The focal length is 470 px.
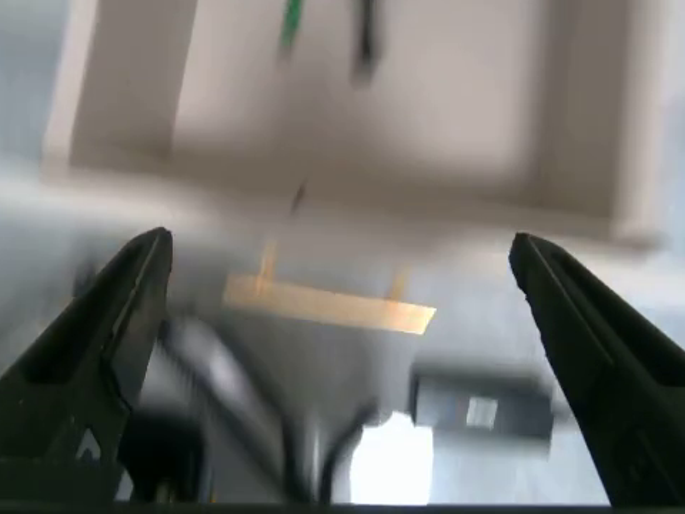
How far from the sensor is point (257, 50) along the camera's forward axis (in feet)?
1.360

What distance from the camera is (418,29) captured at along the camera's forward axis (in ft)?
1.367

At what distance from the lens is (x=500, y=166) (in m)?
0.410

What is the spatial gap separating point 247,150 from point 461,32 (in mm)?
217

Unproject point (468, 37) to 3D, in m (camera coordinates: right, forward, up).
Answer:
(0.111, 0.417, 0.194)

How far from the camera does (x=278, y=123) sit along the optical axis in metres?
0.413

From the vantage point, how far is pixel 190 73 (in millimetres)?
408

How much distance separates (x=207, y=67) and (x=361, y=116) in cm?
14.6

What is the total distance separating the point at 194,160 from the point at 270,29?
0.138m

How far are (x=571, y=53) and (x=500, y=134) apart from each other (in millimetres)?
78

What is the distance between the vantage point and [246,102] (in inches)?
16.25

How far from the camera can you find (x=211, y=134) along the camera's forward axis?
0.410 meters

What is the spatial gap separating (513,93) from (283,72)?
203mm

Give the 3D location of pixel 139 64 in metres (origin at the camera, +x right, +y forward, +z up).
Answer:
(-0.151, 0.331, 0.142)

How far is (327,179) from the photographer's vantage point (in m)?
0.411

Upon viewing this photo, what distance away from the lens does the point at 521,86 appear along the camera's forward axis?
0.413m

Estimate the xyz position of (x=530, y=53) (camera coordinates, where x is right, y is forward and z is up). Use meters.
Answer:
(0.163, 0.415, 0.178)
